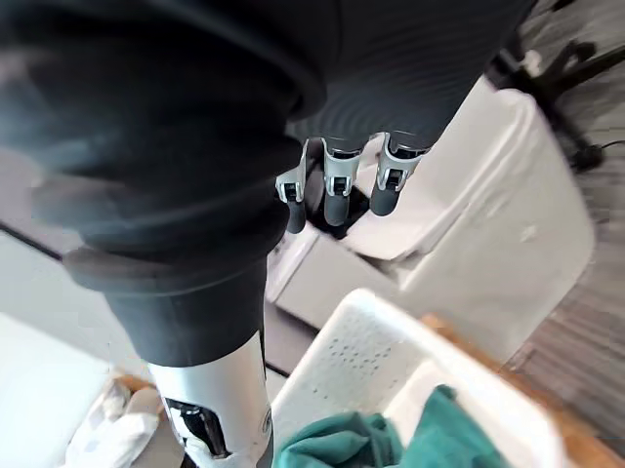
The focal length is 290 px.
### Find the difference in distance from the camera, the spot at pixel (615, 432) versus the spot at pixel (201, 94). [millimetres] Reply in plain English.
That's about 421 mm.

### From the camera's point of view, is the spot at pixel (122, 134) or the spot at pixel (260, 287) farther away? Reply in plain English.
The spot at pixel (260, 287) is the farther one.

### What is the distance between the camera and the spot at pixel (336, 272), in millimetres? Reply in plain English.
Looks like 515 mm.

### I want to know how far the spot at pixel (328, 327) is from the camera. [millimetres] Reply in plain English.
320 mm from the camera.

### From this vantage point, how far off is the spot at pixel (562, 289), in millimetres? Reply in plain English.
It's roughly 620 mm from the lens.

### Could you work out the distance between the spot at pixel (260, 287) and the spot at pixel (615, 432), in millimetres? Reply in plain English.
I'd say 722 mm.

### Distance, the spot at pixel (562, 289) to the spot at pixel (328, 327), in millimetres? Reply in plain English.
Straight line: 599 mm.

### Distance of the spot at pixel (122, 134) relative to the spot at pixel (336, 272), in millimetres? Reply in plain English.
roughly 479 mm

